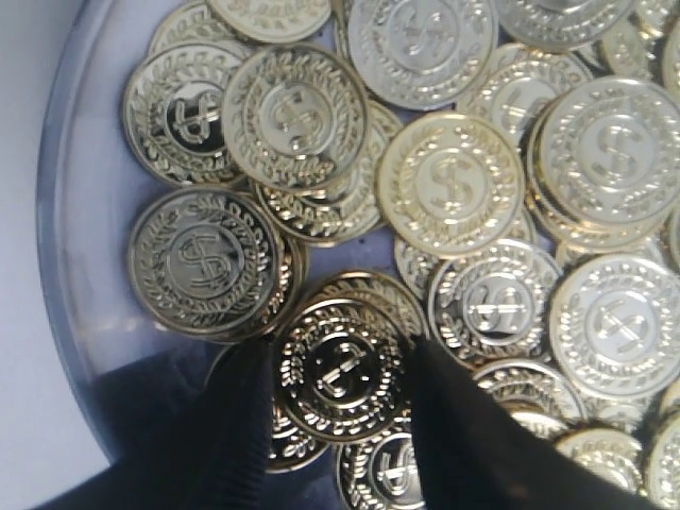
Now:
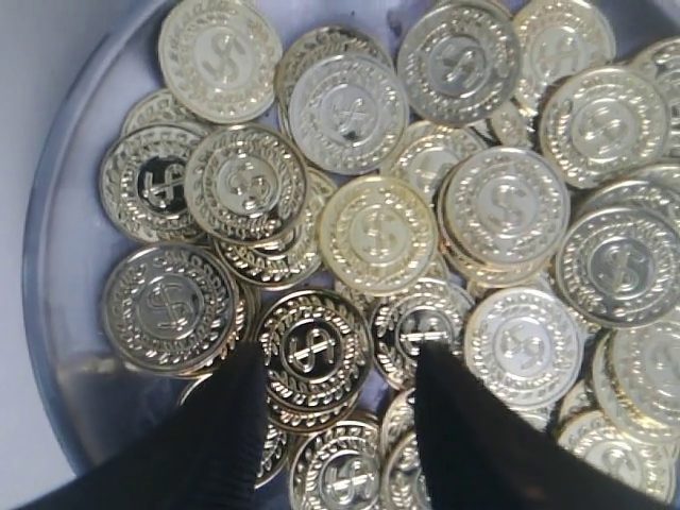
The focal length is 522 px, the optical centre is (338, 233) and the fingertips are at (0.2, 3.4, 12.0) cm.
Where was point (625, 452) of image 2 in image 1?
out of view
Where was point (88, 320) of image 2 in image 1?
[113, 272]
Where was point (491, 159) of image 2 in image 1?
[600, 93]
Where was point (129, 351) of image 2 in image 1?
[157, 309]
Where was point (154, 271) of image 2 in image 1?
[187, 219]
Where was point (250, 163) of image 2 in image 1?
[299, 92]
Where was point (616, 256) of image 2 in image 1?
out of view
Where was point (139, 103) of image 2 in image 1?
[170, 16]
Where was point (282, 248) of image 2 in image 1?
[334, 197]
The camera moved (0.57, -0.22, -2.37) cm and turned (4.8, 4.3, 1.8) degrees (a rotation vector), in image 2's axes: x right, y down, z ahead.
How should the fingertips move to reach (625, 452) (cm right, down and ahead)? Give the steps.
Same point in image 1: out of view, so can't triangulate
Depth by eye ≈ 14.6 cm
Right of the camera ≈ 7.9 cm
Down from the camera ≈ 6.0 cm
Offset = (right, down, depth) - fingertips = (7.9, 6.0, 14.6) - (0.2, 3.4, 12.0) = (7.7, 2.6, 2.6) cm
If I closed now, would that point be between the fingertips? no
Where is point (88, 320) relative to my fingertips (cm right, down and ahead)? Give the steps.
Same point in image 1: (113, 272)
Lens distortion: small
With the camera's turn undone = (113, 272) rotated by (-4.8, -4.3, -1.8) degrees = (64, 327)
Parallax in x = 64 - 88 = -24 px
Pixels from centre = 64 - 338 = -274 px
Depth = (focal length × move right - pixels from centre × move ahead) / parallax = (522 × 0.57 - (-274) × (-2.37)) / (-24) = (297.54 - 649.38) / (-24) = -351.84 / (-24) = 14.7 cm
Right of the camera = (x - centre x) × depth / focal length = (88 - 338) × 14.7 / 522 = -7.0 cm
Down from the camera = (y - centre y) × depth / focal length = (320 - 233) × 14.7 / 522 = 2.4 cm
Offset = (right, down, depth) - fingertips = (-7.0, 2.4, 14.7) - (0.2, 3.4, 12.0) = (-7.2, -1.0, 2.7) cm
If I closed now, would that point be between the fingertips? no
